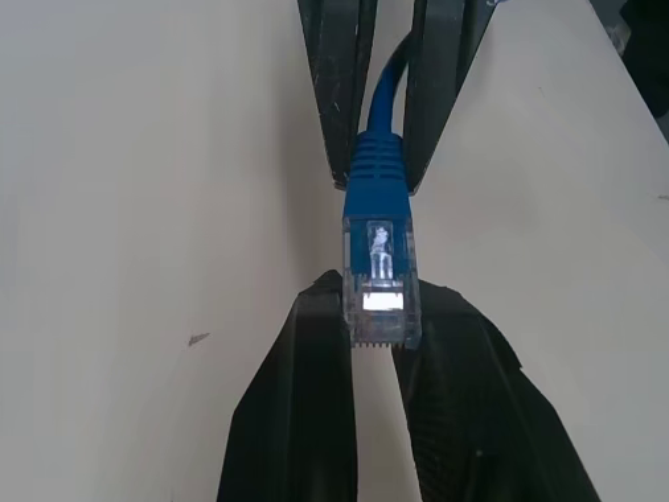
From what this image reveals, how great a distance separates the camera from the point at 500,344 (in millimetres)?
72

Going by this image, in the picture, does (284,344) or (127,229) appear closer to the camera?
(284,344)

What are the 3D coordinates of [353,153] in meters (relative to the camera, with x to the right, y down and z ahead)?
(0.003, -0.018, 0.096)

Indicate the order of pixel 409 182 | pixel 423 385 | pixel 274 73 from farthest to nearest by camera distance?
pixel 274 73, pixel 409 182, pixel 423 385

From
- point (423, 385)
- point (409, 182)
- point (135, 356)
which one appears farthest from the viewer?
point (135, 356)

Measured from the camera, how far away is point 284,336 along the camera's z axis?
0.248 ft

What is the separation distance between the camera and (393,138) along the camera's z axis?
0.10 meters

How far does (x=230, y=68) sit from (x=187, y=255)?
3.64 inches

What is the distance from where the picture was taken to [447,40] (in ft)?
0.29

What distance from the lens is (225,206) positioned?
0.19m

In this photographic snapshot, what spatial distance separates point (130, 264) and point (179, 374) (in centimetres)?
4.5

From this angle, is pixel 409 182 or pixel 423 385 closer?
pixel 423 385

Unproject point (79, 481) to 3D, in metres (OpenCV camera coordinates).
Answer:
(-0.070, 0.064, 0.142)

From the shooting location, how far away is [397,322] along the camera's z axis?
0.08 metres

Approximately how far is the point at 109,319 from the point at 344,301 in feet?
0.38

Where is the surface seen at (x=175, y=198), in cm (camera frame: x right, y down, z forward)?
(-5.8, -1.9, 19.0)

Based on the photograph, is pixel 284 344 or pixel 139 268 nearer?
pixel 284 344

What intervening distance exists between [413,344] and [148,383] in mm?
106

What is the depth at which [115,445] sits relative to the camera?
0.15 m

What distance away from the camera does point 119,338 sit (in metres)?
0.16

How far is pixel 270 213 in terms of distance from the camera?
0.18 meters

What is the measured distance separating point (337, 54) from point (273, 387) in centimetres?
5.6
